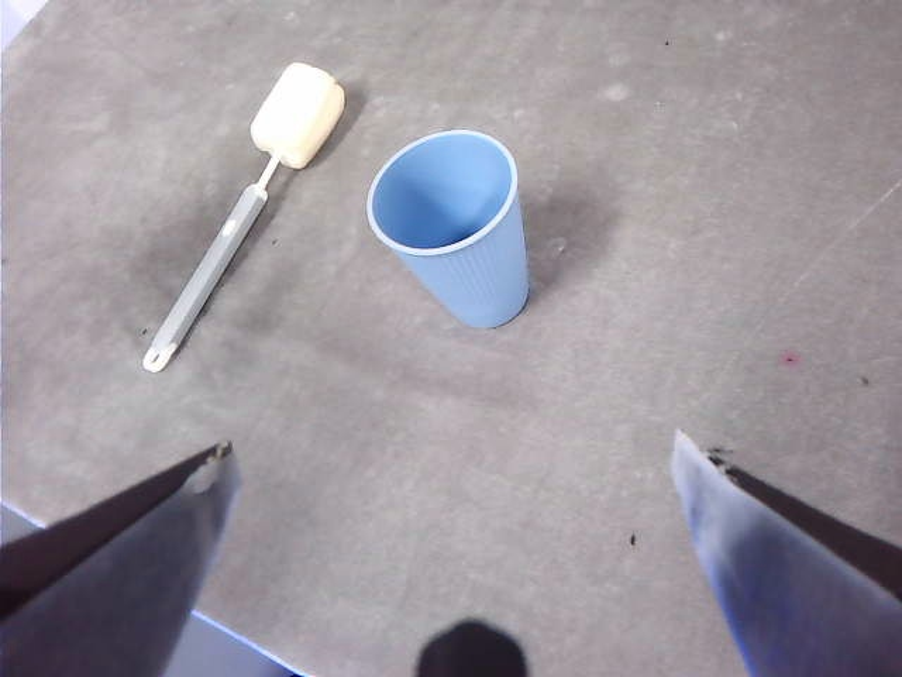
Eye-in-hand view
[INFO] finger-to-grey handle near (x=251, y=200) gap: 428 mm
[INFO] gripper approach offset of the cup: 276 mm
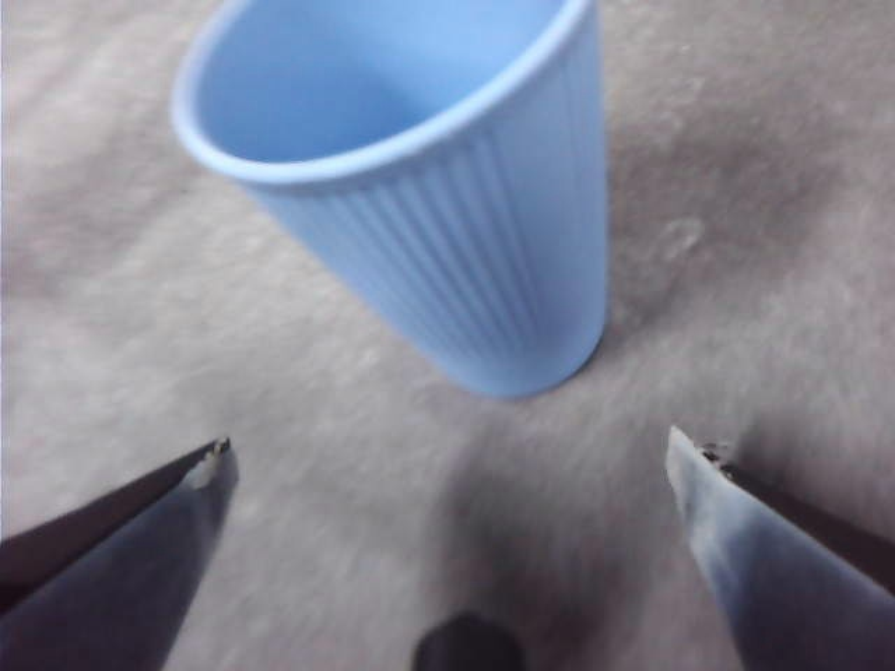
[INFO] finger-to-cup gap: 70 mm
